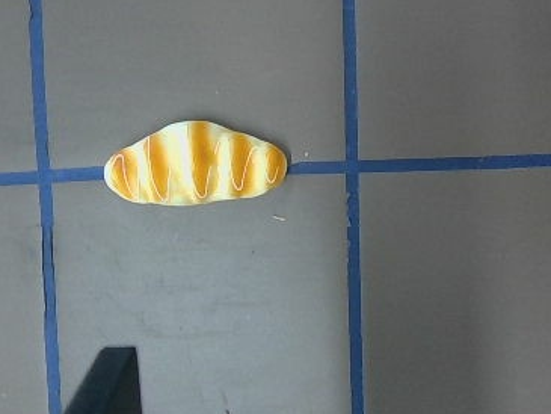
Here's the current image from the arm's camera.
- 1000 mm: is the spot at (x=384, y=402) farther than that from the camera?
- No
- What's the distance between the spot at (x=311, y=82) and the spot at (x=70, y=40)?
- 187 mm
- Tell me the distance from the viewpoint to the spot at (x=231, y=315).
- 556 mm
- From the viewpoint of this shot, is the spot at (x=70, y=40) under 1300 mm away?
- Yes
